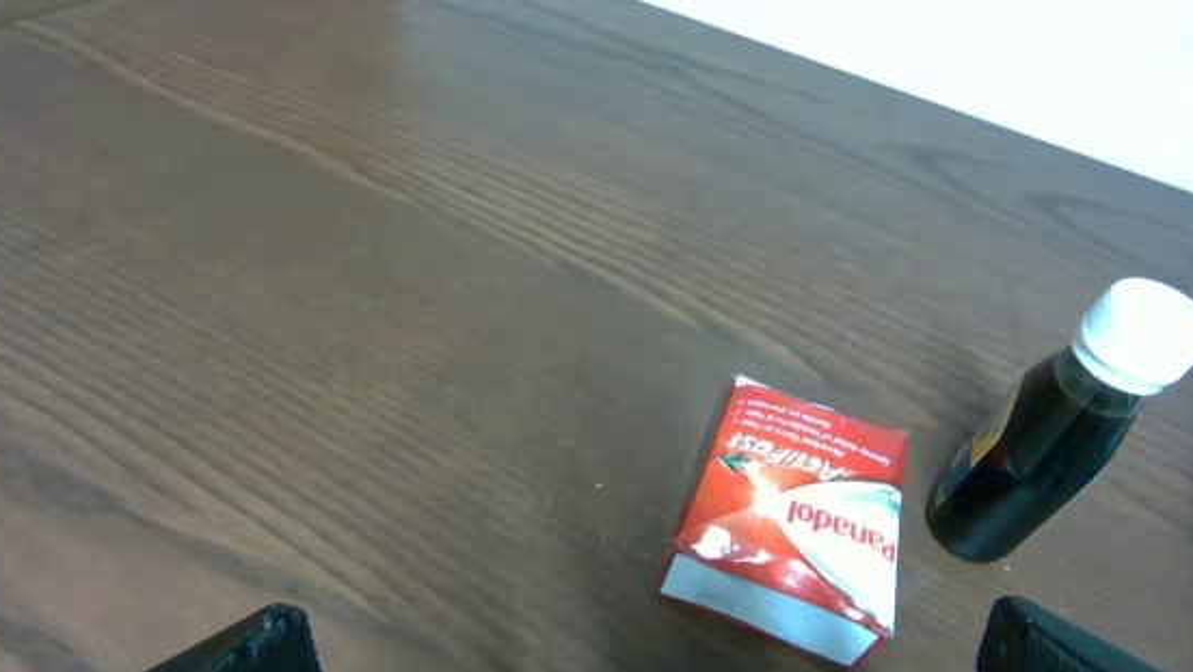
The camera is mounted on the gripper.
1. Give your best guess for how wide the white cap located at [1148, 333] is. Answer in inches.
1.4
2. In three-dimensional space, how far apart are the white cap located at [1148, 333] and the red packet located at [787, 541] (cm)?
11.9
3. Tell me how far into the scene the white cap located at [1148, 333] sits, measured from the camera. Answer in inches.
7.7
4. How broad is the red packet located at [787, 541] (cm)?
6.7
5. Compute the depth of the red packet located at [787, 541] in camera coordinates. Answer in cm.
22.1
